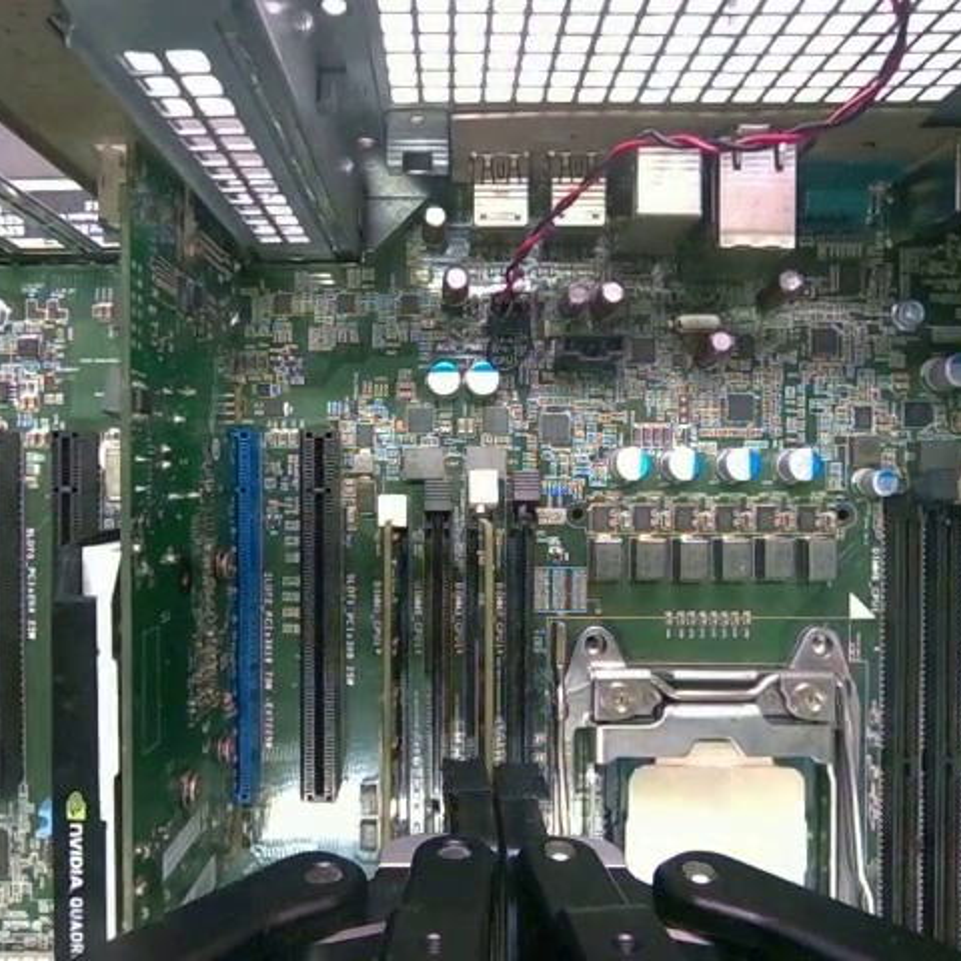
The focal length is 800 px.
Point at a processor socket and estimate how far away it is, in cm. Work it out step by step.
Location: (707, 791)
Edge pixels: (558, 762), (864, 768)
Span in pixels = sqrt((864 - 558)^2 + (768 - 762)^2) = 306 px
True span ≈ 7.5 cm
Depth = focal length * true span / span in pixels = 800 * 7.5 / 306 = 19.6 cm
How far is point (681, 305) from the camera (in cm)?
19.7
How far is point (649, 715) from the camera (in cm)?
19.4
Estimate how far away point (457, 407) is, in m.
0.20
